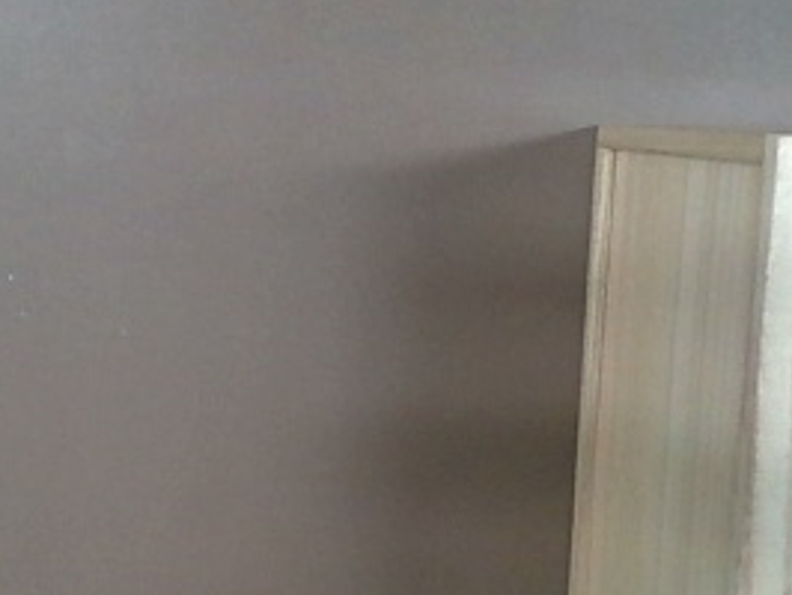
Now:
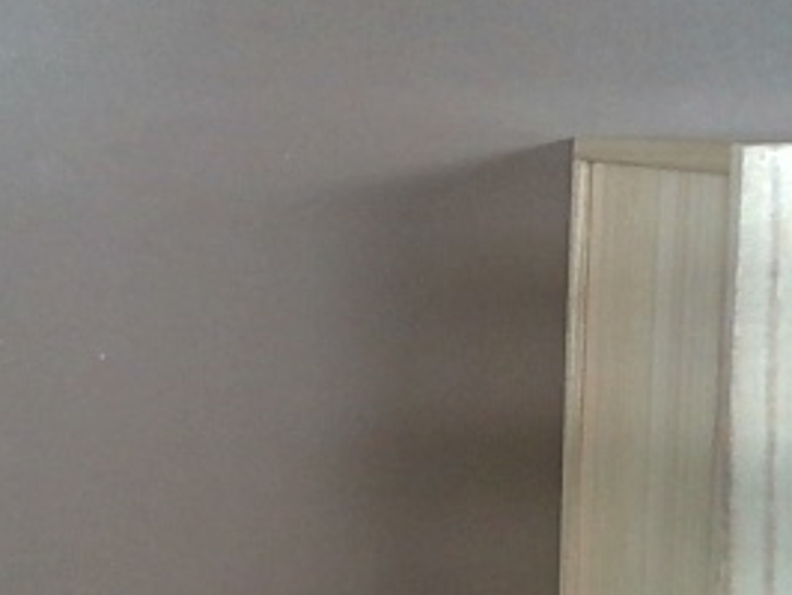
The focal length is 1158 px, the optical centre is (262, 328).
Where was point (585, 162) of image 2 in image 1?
[608, 150]
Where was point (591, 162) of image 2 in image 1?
[614, 150]
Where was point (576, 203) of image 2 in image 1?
[598, 191]
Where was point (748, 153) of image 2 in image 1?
[783, 143]
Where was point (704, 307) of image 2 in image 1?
[731, 295]
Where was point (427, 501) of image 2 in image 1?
[441, 483]
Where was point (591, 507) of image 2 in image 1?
[604, 492]
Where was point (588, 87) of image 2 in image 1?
[612, 76]
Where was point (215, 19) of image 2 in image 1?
out of view
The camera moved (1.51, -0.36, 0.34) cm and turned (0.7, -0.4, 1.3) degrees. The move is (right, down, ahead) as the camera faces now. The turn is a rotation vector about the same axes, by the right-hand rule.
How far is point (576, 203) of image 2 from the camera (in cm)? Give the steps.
Same point in image 1: (598, 191)
Lens distortion: small
With the camera's turn undone = (598, 191) rotated by (-0.7, 0.4, -1.3) degrees = (603, 197)
Disparity in x = 603 - 576 = 27 px
Pixels from centre = 603 - 262 = 341 px
Depth = (focal length * move right - pixels from centre * move ahead) / disparity = (1158 * 1.51 - 341 * 0.34) / 27 = (1748.58 - 115.94) / 27 = 1632.64 / 27 = 60.5 cm
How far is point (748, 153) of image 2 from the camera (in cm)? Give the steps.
Same point in image 1: (783, 143)
Lens distortion: small
With the camera's turn undone = (783, 143) rotated by (-0.7, 0.4, -1.3) degrees = (788, 145)
Disparity in x = 788 - 748 = 40 px
Pixels from centre = 788 - 262 = 526 px
Depth = (focal length * move right - pixels from centre * move ahead) / disparity = (1158 * 1.51 - 526 * 0.34) / 40 = (1748.58 - 178.84) / 40 = 1569.74 / 40 = 39.2 cm
